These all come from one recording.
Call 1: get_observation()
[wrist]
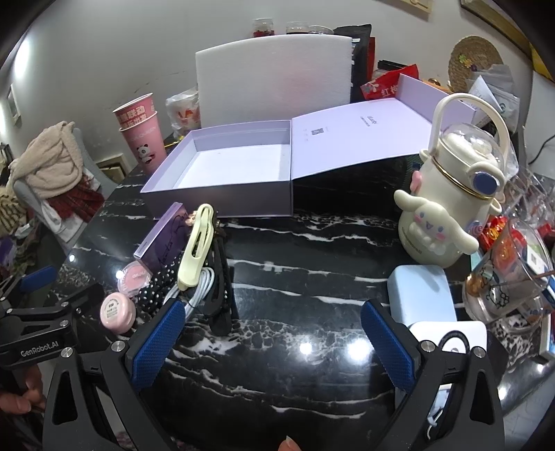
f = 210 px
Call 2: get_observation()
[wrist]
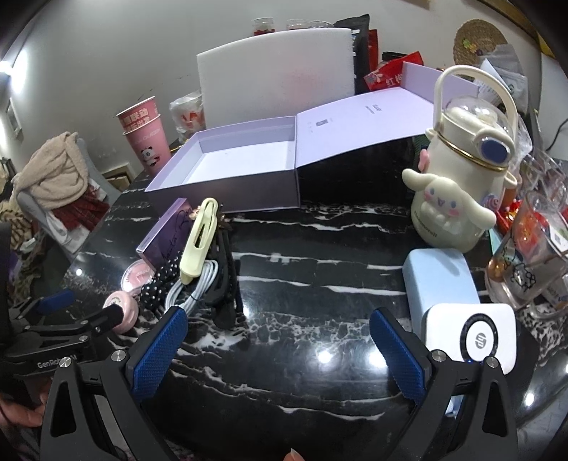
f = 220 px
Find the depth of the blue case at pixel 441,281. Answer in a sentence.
That's 0.153m.
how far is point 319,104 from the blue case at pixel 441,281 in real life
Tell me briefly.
Approximately 0.379m.
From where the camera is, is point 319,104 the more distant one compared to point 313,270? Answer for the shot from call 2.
yep
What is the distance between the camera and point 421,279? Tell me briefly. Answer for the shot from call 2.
Somewhere near 0.161m.
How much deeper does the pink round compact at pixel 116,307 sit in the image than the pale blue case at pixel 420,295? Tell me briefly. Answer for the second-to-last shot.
0.025m, approximately.
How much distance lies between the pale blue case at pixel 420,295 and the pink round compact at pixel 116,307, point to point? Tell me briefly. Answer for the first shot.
~0.324m
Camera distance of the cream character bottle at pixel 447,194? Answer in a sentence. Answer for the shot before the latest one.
That's 0.140m.
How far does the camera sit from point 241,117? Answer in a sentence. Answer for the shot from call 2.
It's roughly 0.443m from the lens.
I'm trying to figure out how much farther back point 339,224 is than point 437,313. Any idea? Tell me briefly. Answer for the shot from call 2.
0.142m more distance.
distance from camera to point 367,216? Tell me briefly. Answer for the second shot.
Depth: 0.261m.
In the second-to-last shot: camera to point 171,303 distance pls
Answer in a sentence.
That's 0.099m.
